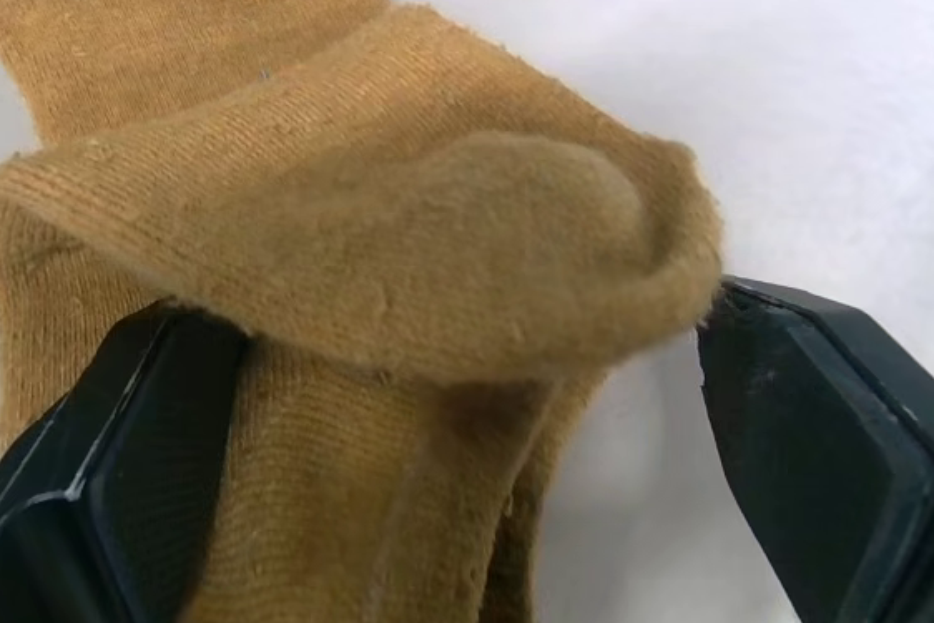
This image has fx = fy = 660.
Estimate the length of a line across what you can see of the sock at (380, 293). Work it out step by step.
Real span ≈ 7.5 cm
Endpoints: (291, 68), (489, 569)
Span in the image = sqrt((489 - 291)^2 + (569 - 68)^2) = 539 px
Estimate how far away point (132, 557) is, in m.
0.06
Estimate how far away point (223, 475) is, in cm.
8.2
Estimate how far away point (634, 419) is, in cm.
10.1
